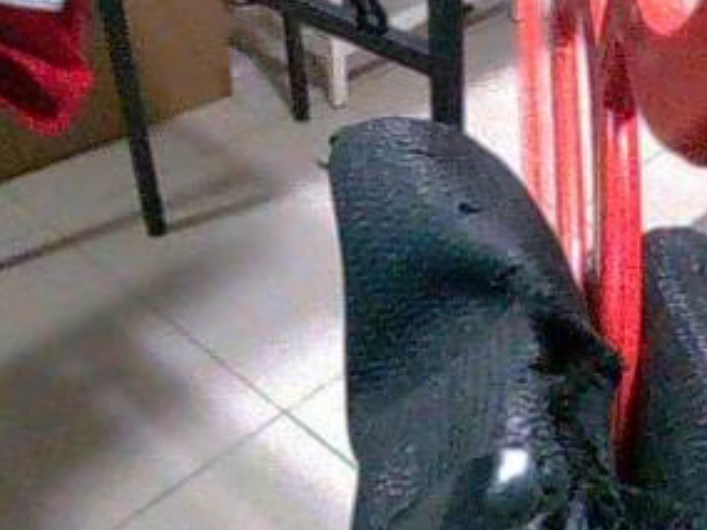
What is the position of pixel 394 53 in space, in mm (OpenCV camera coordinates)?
(38, -193, 914)

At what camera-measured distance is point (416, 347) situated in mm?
72

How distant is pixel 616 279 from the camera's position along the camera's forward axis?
0.080 m

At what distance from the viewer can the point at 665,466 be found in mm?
66

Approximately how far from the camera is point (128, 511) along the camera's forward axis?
1.121 meters

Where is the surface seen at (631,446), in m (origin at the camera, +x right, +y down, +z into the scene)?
(0.020, 0.013, 0.071)

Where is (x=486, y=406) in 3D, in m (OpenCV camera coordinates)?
(0.008, 0.009, 0.063)

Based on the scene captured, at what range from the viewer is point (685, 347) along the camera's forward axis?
2.83 inches

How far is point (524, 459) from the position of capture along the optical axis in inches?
2.33

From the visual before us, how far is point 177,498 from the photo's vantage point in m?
1.132

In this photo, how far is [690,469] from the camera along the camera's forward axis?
0.064 meters

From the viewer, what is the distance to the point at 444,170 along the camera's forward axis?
0.260ft
